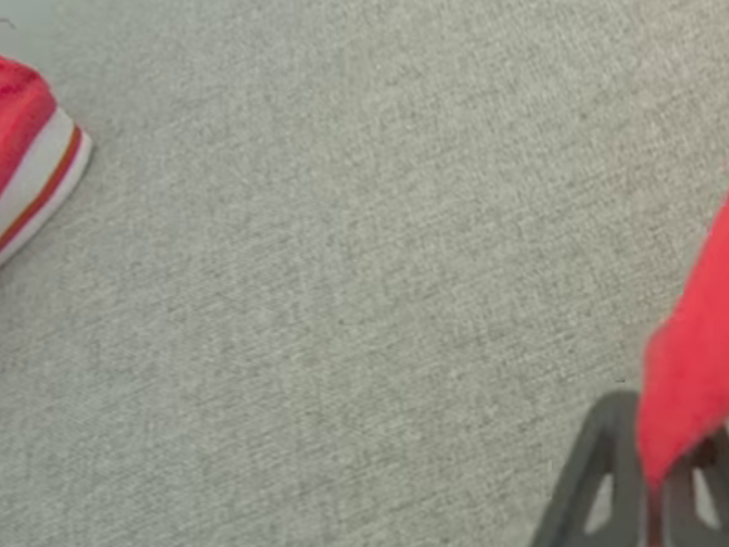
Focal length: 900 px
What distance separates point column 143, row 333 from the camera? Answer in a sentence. The camera is 22.5 centimeters from point column 143, row 333.
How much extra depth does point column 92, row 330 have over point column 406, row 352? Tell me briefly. by 5.2 centimeters
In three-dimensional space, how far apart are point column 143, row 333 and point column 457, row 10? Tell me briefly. Approximately 11.2 centimeters.
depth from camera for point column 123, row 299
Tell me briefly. Somewhere near 23.6 centimeters.
